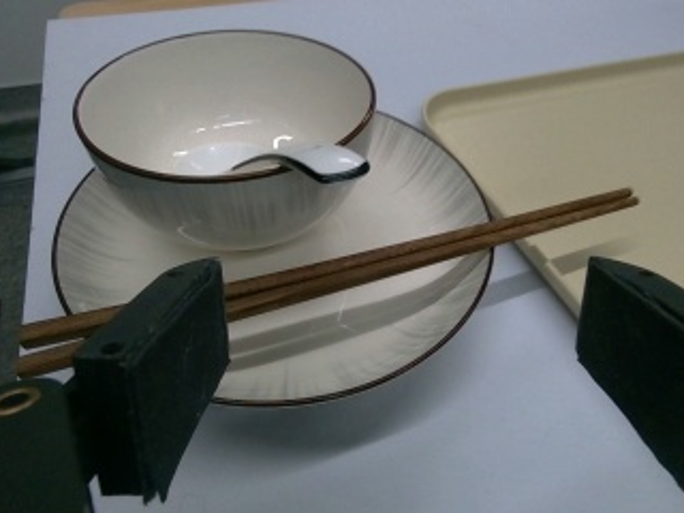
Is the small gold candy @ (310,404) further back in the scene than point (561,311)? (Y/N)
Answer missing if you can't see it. missing
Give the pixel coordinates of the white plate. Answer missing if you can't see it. (372,321)
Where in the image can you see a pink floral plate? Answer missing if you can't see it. missing
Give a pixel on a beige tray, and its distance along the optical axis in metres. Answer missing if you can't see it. (672,150), 0.291 m
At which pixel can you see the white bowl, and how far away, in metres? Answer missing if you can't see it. (223,127), 0.229 m
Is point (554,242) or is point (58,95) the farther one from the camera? point (58,95)
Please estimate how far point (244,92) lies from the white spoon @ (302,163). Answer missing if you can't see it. 0.116 m
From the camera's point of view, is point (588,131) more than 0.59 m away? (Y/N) N
